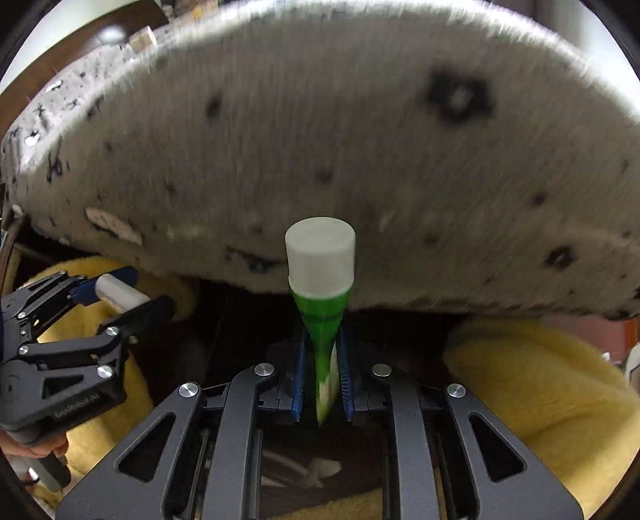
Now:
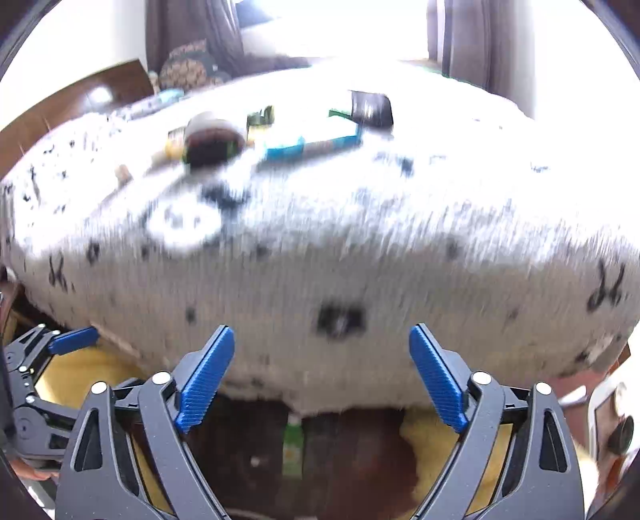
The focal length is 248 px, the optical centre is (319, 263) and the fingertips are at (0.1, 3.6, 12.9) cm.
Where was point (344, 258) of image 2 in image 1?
[452, 23]
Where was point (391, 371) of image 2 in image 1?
[511, 206]
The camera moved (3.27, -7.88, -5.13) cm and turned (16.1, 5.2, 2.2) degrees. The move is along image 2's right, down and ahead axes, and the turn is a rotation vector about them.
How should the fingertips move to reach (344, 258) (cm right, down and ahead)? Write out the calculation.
Same point in image 1: (452, 23)
Lens distortion: too large to triangulate
Estimated depth ≈ 13.3 cm
Right of the camera = (x − centre x) × depth ÷ focal length = (344 − 319) × 13.3 ÷ 248 = 1.3 cm
Down from the camera = (y − centre y) × depth ÷ focal length = (258 − 263) × 13.3 ÷ 248 = -0.3 cm
From the fingertips = (right, down, depth) − fingertips = (1.3, -0.3, 13.3) − (0.1, 3.6, 12.9) = (1.2, -3.9, 0.4) cm
If I closed now, would that point be between the fingertips? no
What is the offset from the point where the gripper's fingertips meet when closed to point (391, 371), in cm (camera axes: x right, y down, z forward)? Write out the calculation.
Same point in image 1: (511, 206)
Lens distortion: too large to triangulate
Estimated depth ≈ 15.6 cm
Right of the camera ≈ 5.1 cm
Down from the camera ≈ 7.6 cm
From the fingertips = (right, down, depth) − fingertips = (5.1, 7.6, 15.6) − (0.1, 3.6, 12.9) = (5.0, 4.0, 2.7) cm
If I closed now, would that point be between the fingertips? no
